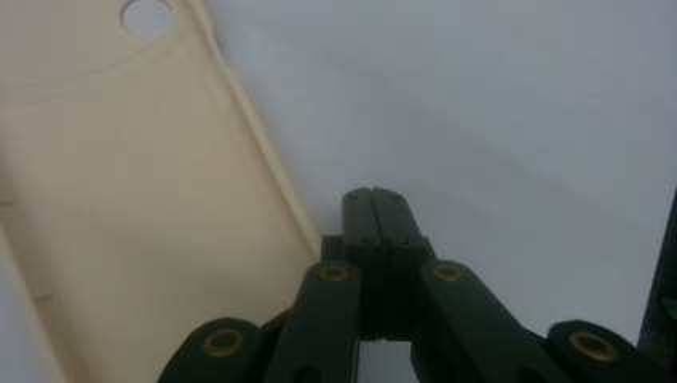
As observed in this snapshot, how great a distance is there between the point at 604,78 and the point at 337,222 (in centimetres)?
13.1

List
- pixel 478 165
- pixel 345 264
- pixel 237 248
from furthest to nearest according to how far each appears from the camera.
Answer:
1. pixel 478 165
2. pixel 237 248
3. pixel 345 264

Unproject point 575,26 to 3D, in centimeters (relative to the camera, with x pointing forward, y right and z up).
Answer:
(15.0, 10.3, 7.2)

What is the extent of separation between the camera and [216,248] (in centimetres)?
9.7

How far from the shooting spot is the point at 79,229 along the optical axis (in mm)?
93

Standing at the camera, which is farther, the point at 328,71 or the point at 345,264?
the point at 328,71

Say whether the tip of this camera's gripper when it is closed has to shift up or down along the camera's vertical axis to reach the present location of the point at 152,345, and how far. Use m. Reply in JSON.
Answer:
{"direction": "down", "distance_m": 0.033}

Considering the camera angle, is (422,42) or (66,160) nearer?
(66,160)

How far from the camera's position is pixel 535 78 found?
143 millimetres

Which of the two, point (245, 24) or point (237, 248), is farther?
point (245, 24)

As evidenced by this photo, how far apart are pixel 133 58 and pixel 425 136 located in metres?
0.112

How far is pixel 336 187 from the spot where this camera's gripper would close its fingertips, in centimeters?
1.8

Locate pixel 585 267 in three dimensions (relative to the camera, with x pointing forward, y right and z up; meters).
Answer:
(0.129, 0.093, -0.029)

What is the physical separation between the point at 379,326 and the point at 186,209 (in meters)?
0.066

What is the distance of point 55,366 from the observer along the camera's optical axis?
91 millimetres

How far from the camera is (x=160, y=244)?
9.4 centimetres

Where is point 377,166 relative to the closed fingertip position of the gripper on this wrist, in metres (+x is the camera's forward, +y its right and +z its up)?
(0.016, 0.006, 0.016)

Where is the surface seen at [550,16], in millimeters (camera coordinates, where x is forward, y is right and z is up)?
(149, 92, 76)

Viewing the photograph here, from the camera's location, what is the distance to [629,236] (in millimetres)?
134

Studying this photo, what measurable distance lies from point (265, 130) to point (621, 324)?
149mm

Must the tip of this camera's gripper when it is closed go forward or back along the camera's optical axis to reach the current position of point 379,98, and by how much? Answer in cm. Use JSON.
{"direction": "forward", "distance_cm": 2.2}

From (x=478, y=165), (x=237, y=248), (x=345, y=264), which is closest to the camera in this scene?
(x=345, y=264)

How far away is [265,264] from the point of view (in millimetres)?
98

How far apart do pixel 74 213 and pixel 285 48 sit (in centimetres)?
8.9

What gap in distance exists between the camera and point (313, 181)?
125mm

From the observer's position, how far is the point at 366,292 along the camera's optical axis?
7.4 cm

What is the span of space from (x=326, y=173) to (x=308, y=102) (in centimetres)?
2.8
